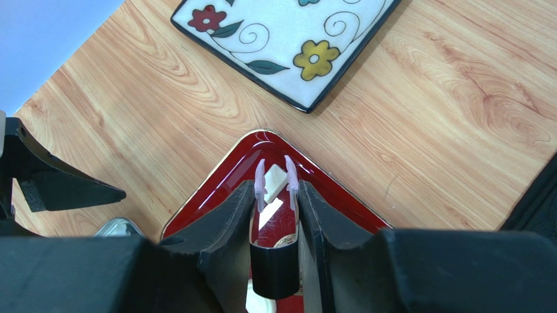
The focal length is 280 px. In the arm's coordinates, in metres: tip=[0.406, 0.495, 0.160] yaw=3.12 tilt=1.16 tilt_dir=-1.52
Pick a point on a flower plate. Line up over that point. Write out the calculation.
Flower plate: pixel (287, 39)
Going straight down, the gripper lands at: (298, 209)
Offset right in the picture ≈ -0.004 m
Offset up in the picture ≈ 0.181 m
Picture right, in the arm's axes = (cos(yaw), sin(yaw)) = (cos(3.12), sin(3.12)) = (-1.000, 0.022)
Picture up, in the arm's axes = (-sin(yaw), cos(yaw)) = (-0.022, -1.000)
Move = offset right × picture right + offset up × picture up = -0.004 × (-1.000, 0.022) + 0.181 × (-0.022, -1.000) = (0.000, -0.181) m
New position = tip + move = (0.406, 0.495) + (0.000, -0.181) = (0.406, 0.314) m
Distance to move = √(0.000² + (-0.181)²) = 0.181 m
Lined up to begin with (within 0.02 m)? 0.181 ≥ 0.02, so no
